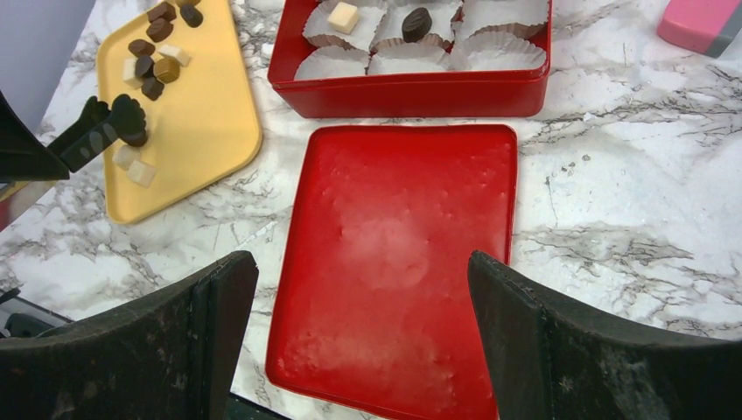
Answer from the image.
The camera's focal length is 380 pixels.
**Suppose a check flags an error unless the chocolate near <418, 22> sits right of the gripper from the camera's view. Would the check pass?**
yes

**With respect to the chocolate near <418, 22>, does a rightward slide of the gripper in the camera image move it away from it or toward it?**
toward it

